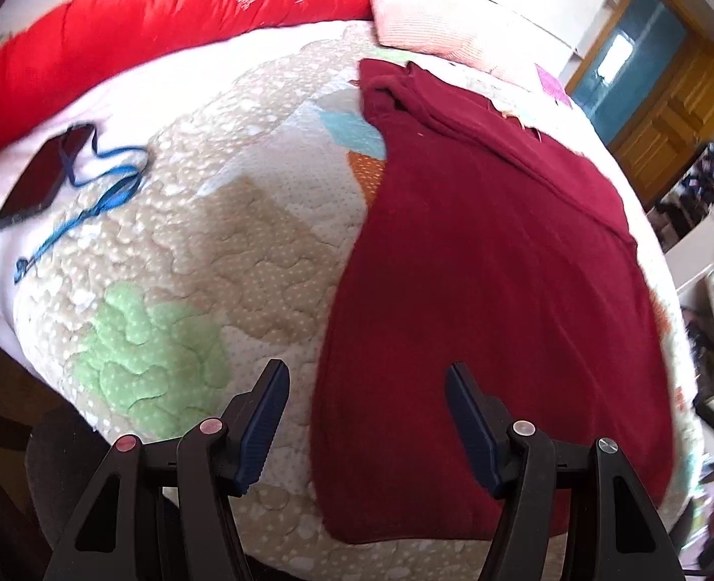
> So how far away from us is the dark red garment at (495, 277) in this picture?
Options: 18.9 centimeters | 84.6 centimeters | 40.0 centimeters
18.9 centimeters
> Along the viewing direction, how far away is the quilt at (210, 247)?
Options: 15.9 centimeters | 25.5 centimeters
15.9 centimeters
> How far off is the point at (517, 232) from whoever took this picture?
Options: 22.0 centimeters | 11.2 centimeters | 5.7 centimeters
22.0 centimeters
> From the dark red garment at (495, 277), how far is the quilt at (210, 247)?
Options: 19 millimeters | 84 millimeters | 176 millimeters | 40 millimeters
176 millimeters
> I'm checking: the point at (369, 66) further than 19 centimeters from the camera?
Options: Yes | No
Yes
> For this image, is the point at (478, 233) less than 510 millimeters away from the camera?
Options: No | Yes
Yes
